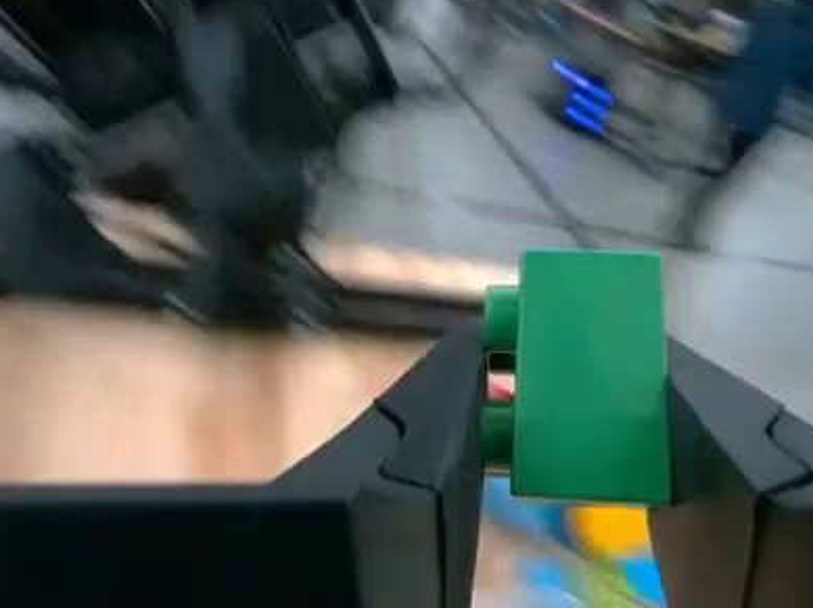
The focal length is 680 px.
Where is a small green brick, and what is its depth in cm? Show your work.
Location: (592, 366)
Edge pixels: (591, 251), (591, 500)
Apparent size = 500 − 251 = 249 px
Actual size ≈ 3.1 cm
Distance from the camera = focal length × actual size ÷ apparent size = 680 × 3.1 ÷ 249 = 8.5 cm
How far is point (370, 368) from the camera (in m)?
0.64
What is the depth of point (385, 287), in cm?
73.9
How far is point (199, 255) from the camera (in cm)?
64.8
